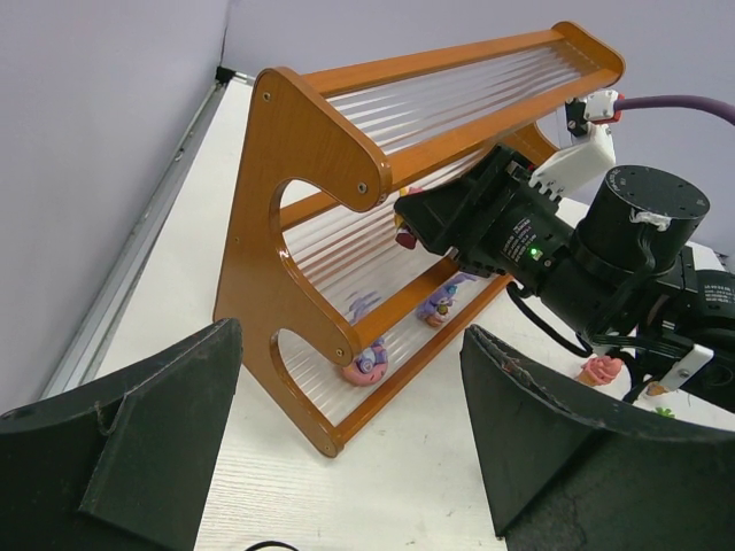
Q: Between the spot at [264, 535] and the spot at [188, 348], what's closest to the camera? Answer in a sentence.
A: The spot at [188, 348] is closer.
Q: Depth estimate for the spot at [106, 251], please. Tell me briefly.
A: Estimated at 49.2 centimetres.
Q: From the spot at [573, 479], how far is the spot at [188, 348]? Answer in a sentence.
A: My estimate is 9.0 centimetres.
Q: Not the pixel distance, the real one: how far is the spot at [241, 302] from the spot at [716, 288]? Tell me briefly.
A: Somewhere around 36.0 centimetres.
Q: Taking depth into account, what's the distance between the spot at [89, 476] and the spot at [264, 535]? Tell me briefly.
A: Straight line: 37.4 centimetres.
